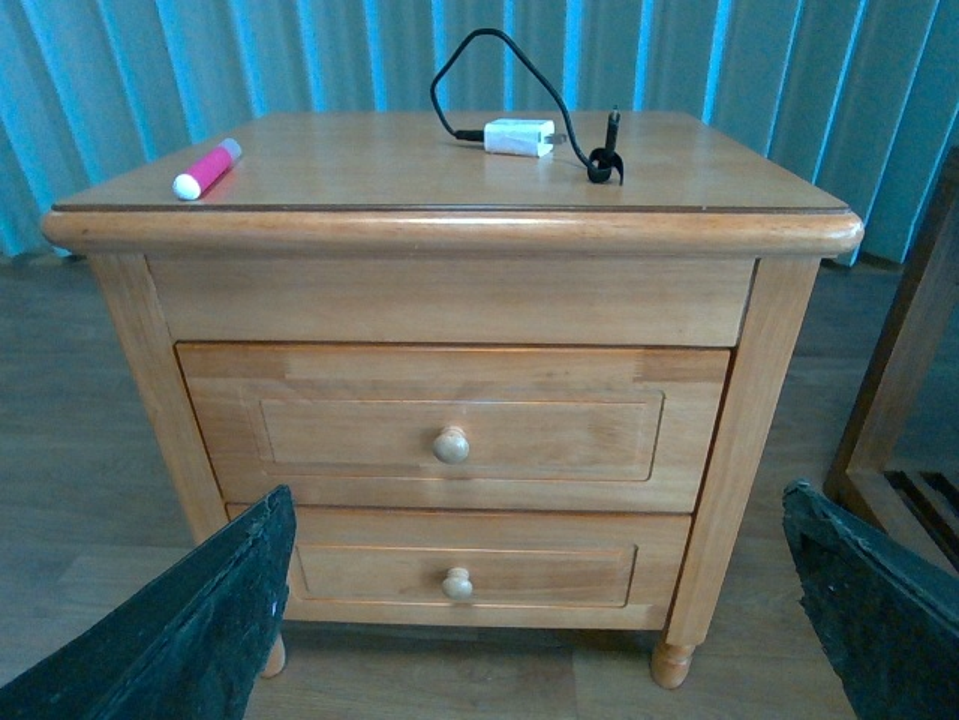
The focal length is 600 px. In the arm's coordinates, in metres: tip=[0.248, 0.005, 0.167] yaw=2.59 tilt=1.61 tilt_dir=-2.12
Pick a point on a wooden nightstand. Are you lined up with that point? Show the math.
Wooden nightstand: at (451, 293)
Spot straight below the gripper: below the image
Gap right in the image ≈ -0.028 m
Gap up in the image ≈ 0.269 m
Image right, in the arm's axes = (cos(yaw), sin(yaw)) = (cos(2.59), sin(2.59)) = (-0.852, 0.524)
Image up, in the arm's axes = (-sin(yaw), cos(yaw)) = (-0.524, -0.852)
Move = gap right * image right + gap up * image up = -0.028 * (-0.852, 0.524) + 0.269 * (-0.524, -0.852) = (-0.117, -0.244) m
New position = tip + move = (0.248, 0.005) + (-0.117, -0.244) = (0.131, -0.239) m
Distance to move = sqrt((-0.117)^2 + (-0.244)^2) = 0.271 m
Lined up (within 0.02 m)? 0.271 >= 0.02, so no
